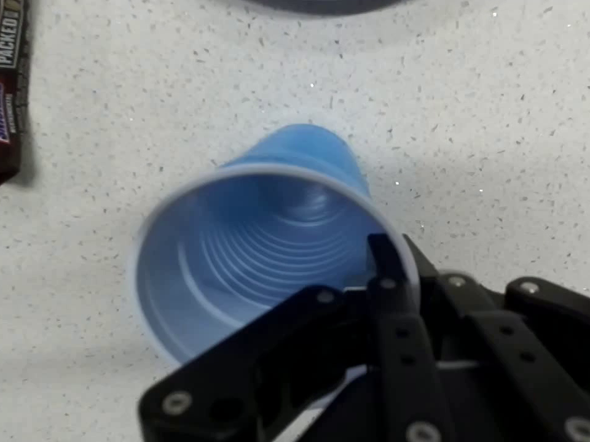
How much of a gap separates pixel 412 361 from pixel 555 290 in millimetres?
58

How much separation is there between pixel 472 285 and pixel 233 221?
0.368ft

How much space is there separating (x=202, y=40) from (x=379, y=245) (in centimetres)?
14.4

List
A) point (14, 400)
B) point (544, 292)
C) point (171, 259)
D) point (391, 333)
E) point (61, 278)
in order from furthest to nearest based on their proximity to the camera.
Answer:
point (14, 400) → point (61, 278) → point (171, 259) → point (544, 292) → point (391, 333)

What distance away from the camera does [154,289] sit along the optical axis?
0.531 feet

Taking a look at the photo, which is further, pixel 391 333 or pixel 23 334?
pixel 23 334

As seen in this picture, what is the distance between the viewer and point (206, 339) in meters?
0.173

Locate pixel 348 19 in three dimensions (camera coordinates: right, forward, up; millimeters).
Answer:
(26, 215, 98)

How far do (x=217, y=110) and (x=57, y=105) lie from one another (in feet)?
0.278

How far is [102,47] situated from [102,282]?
0.139 meters

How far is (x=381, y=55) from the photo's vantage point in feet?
0.722

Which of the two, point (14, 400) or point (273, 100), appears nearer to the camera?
point (273, 100)

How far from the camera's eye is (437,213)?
0.252 metres

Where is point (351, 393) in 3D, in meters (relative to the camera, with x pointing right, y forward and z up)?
(0.011, 0.088, -0.034)

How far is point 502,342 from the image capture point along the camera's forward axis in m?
0.090

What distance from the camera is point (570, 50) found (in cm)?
21.3

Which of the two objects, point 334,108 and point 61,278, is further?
point 61,278

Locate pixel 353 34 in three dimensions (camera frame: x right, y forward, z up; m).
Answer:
(0.028, 0.217, 0.091)

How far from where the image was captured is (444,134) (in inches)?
9.19

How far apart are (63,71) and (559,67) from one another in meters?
0.250

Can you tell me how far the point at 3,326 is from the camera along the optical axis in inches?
11.92

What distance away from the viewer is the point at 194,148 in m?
0.246

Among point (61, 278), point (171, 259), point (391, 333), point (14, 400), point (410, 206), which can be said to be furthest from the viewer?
point (14, 400)
